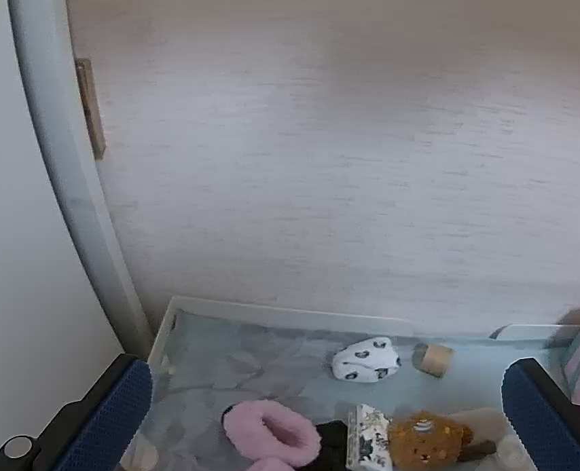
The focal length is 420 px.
Prompt: How far does the brown plush toy @ column 427, row 440 lie from the point of view of this shot? Roughly is fine.
Response: About 332 millimeters

Prompt: Tell me the distance from the viewpoint to the wooden spool @ column 434, row 359. Roughly is fine.
Response: About 414 millimeters

Prompt: what's the real distance the patterned small box @ column 369, row 440 to the wooden spool @ column 434, row 359
Roughly is fine.
Response: About 123 millimeters

Prompt: So how far is the surface at column 156, row 296 from the brown plush toy @ column 427, row 440? Roughly is fine.
Response: About 346 millimeters

Prompt: From this vantage point, how far off is the patterned small box @ column 369, row 440? Roughly is fine.
Response: About 340 millimeters

Prompt: For this image, determine the depth of the surface at column 50, row 328. Roughly is fine.
Response: About 340 millimeters

Prompt: How far apart are the surface at column 562, row 176 and the surface at column 87, row 410 in real space, point to point? Roughly is fine.
Response: About 371 millimeters

